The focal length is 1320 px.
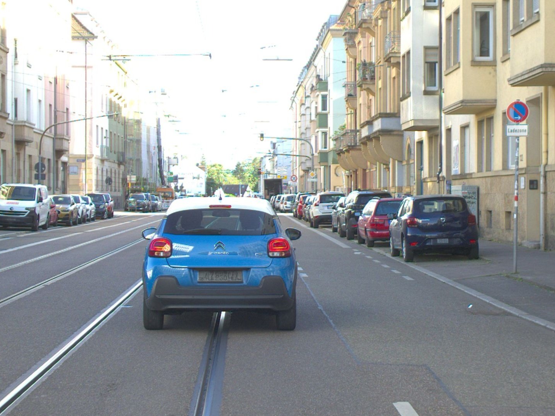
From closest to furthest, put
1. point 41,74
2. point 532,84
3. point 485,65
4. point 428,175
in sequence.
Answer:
point 532,84, point 485,65, point 428,175, point 41,74

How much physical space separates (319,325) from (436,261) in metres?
15.6

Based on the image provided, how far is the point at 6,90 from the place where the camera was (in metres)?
62.7

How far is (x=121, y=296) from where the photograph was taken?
66.4ft

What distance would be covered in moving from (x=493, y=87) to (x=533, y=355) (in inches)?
1032

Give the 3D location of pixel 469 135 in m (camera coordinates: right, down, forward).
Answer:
(6.67, -2.51, 46.21)

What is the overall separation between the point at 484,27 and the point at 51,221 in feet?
77.3

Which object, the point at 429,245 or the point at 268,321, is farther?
the point at 429,245

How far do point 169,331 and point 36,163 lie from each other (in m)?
63.1

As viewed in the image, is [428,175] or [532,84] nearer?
[532,84]

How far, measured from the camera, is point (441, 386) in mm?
10982

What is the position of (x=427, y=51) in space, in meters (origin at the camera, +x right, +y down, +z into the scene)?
(5.67, -5.89, 50.18)

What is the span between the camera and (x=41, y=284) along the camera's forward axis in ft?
74.9

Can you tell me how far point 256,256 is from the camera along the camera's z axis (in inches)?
541

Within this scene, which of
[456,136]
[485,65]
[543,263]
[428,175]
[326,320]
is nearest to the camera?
[326,320]

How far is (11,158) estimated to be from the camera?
67861mm

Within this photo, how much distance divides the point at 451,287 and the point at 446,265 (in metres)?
5.79

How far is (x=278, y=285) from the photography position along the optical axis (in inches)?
539

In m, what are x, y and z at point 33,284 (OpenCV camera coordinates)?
(-4.22, 1.31, 22.80)

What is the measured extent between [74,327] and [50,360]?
10.5 feet

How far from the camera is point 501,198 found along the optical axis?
131 ft

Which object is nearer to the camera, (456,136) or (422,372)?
(422,372)

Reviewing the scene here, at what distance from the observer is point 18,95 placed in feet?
216
